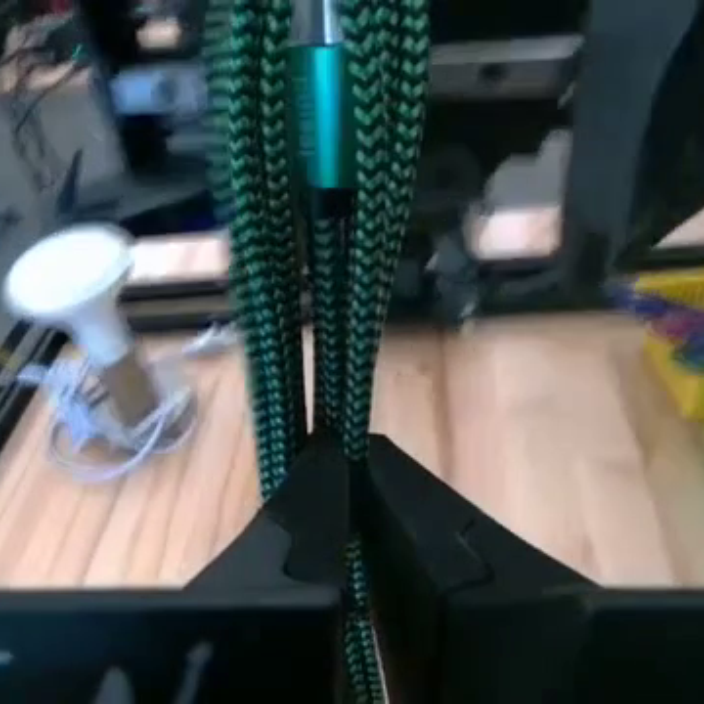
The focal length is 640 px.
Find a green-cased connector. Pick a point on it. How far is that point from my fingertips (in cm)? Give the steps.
Where the fingertips would meet: pixel (355, 468), depth ~ 11.0 cm
Green-cased connector: pixel (323, 139), depth ~ 8.6 cm
Forward = object depth - fingertip depth = 8.6 - 11.0 = -2.4 cm
Right of the fingertips ~ -0.6 cm
Down from the fingertips ~ -4.9 cm
Straight-line distance = sqrt(forward**2 + right**2 + down**2) = sqrt((-2.4)**2 + (-0.6)**2 + (-4.9)**2) = 5.5 cm
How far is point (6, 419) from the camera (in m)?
0.585
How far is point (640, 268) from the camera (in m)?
0.576
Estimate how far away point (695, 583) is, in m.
0.378
